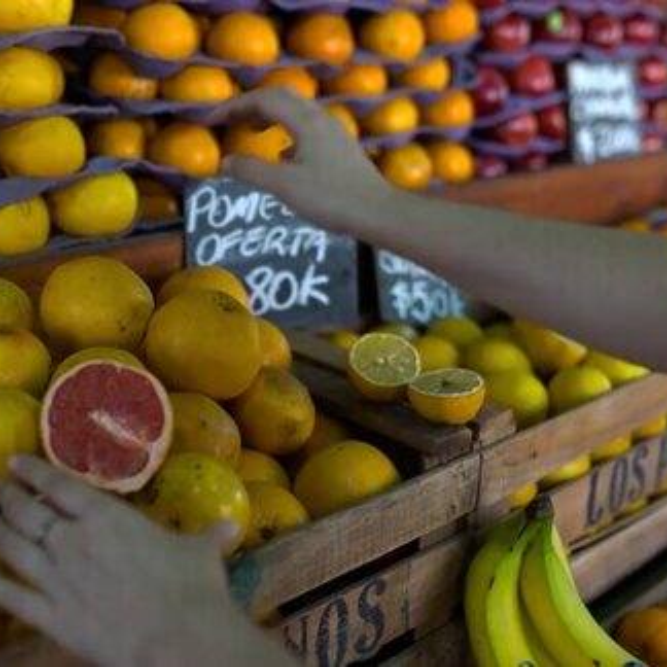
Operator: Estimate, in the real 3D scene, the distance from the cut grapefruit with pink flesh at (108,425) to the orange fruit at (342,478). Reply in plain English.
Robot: roughly 0.7ft
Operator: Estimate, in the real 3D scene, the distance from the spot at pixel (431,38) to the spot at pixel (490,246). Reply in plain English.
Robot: roughly 2.6ft
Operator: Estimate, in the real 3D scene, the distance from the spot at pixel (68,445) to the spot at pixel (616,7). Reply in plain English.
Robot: roughly 4.5ft
